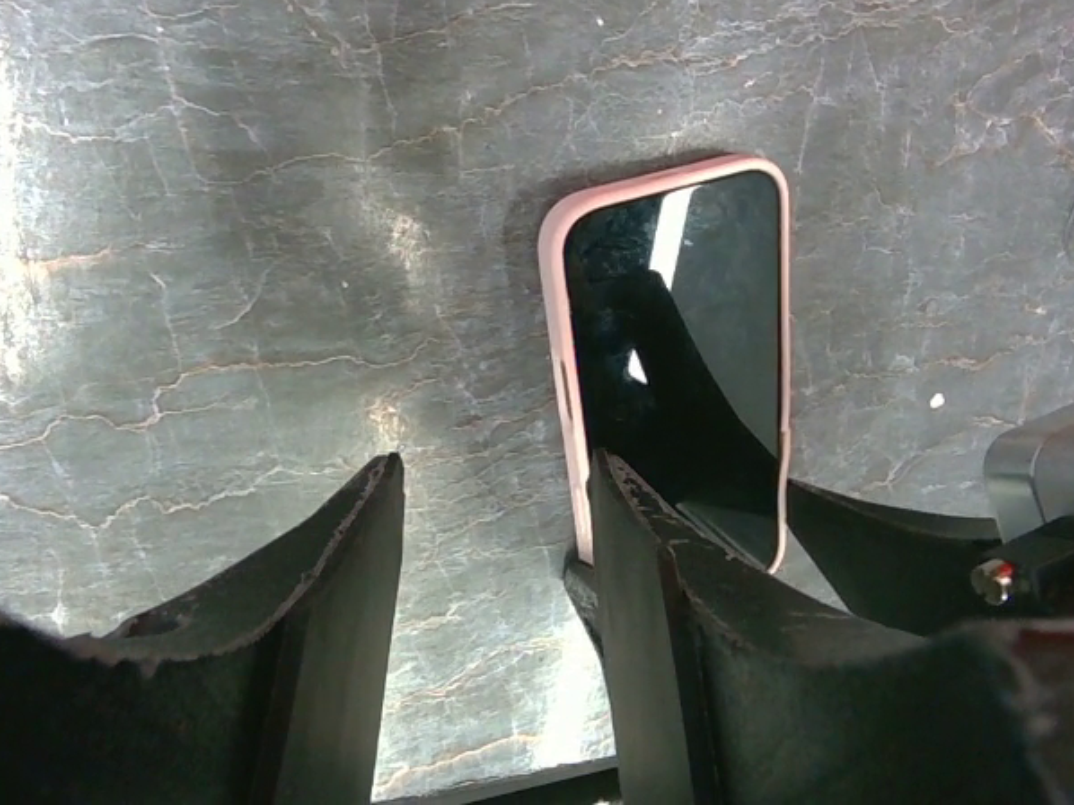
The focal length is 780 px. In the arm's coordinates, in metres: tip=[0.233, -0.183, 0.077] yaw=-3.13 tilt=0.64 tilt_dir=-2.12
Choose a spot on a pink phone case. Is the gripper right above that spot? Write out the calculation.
Pink phone case: at (703, 171)
Spot straight below the gripper: (403, 364)
Error right in the picture ≈ 0.086 m
Error up in the picture ≈ 0.049 m
Picture right, in the arm's axes = (cos(yaw), sin(yaw)) = (cos(-3.13), sin(-3.13)) = (-1.000, -0.012)
Picture up, in the arm's axes = (-sin(yaw), cos(yaw)) = (0.012, -1.000)
Move = error right × picture right + error up × picture up = 0.086 × (-1.000, -0.012) + 0.049 × (0.012, -1.000) = (-0.085, -0.050) m
Goal = tip + move = (0.233, -0.183) + (-0.085, -0.050) = (0.148, -0.233) m
Length of the move = √((-0.085)² + (-0.050)²) = 0.099 m
Lined up (within 0.02 m)? 0.099 ≥ 0.02, so no
